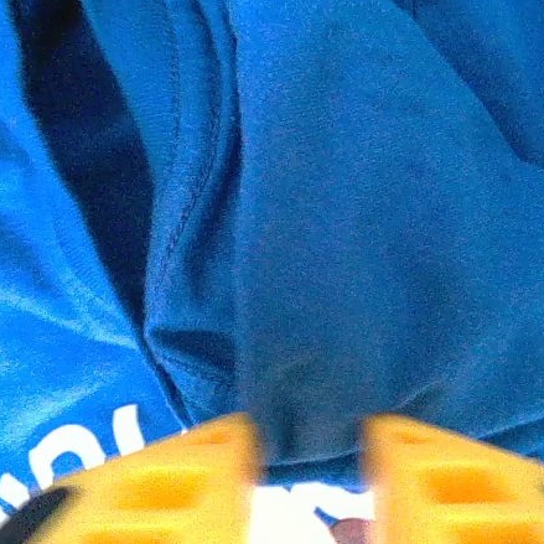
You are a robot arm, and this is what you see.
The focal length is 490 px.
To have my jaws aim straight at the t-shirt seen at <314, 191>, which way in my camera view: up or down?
up
